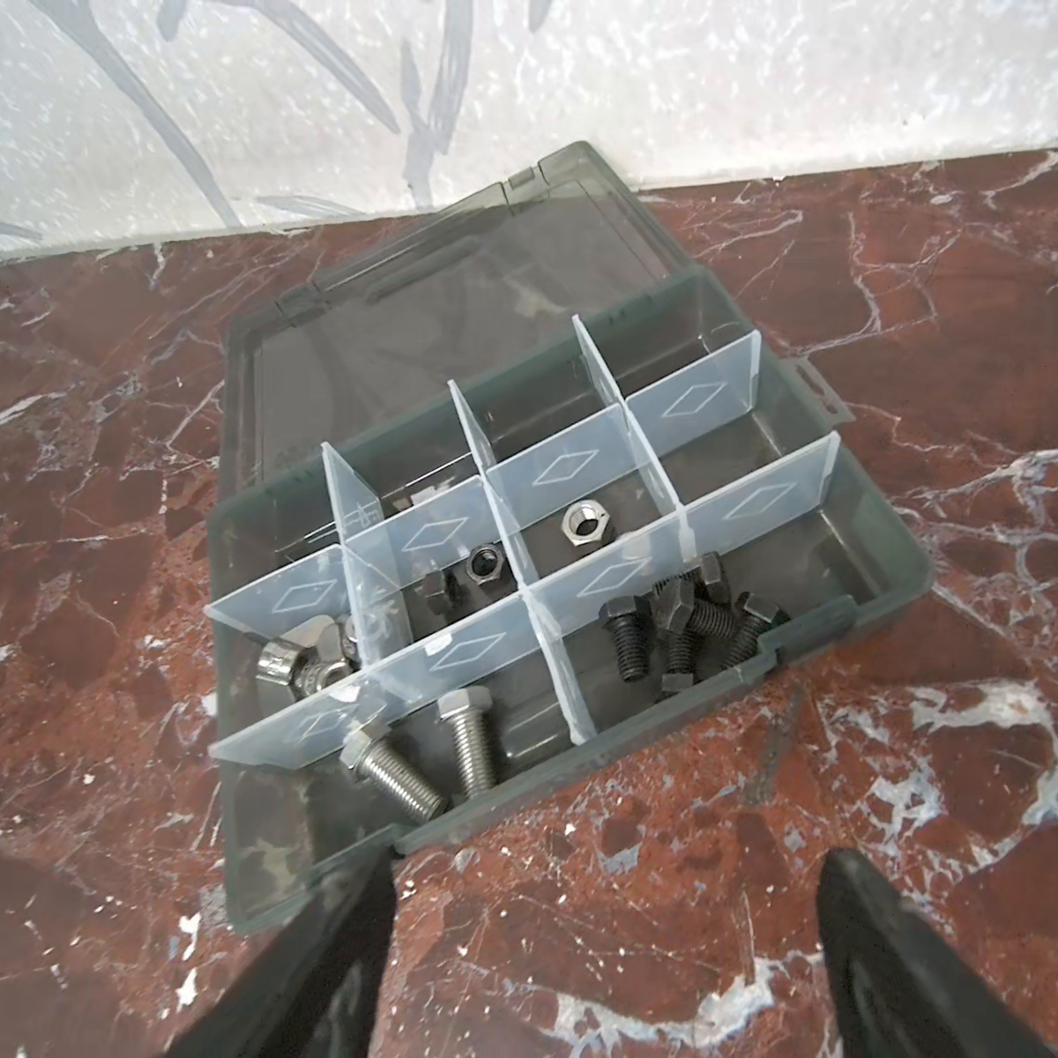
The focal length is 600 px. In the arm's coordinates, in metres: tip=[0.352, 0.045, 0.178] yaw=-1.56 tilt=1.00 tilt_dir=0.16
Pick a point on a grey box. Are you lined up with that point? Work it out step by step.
Grey box: pixel (799, 532)
Spot straight below the gripper: (685, 884)
Gap right in the picture ≈ 0.068 m
Gap up in the picture ≈ 0.141 m
Picture right, in the arm's axes = (cos(yaw), sin(yaw)) = (cos(-1.56), sin(-1.56)) = (0.011, -1.000)
Picture up, in the arm's axes = (-sin(yaw), cos(yaw)) = (1.000, 0.011)
Move = gap right · picture right + gap up · picture up = 0.068 · (0.011, -1.000) + 0.141 · (1.000, 0.011) = (0.142, -0.066) m
New position = tip + move = (0.352, 0.045) + (0.142, -0.066) = (0.494, -0.021) m
Length of the move = √(0.142² + (-0.066)²) = 0.157 m
Lined up (within 0.02 m)? 0.157 ≥ 0.02, so no
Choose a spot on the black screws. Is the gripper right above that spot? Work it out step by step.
Black screws: pixel (680, 622)
Spot straight below the gripper: (685, 884)
Gap right in the picture ≈ 0.008 m
Gap up in the picture ≈ 0.093 m
Picture right, in the arm's axes = (cos(yaw), sin(yaw)) = (cos(-1.56), sin(-1.56)) = (0.011, -1.000)
Picture up, in the arm's axes = (-sin(yaw), cos(yaw)) = (1.000, 0.011)
Move = gap right · picture right + gap up · picture up = 0.008 · (0.011, -1.000) + 0.093 · (1.000, 0.011) = (0.093, -0.007) m
New position = tip + move = (0.352, 0.045) + (0.093, -0.007) = (0.445, 0.038) m
Length of the move = √(0.093² + (-0.007)²) = 0.093 m
Lined up (within 0.02 m)? 0.093 ≥ 0.02, so no
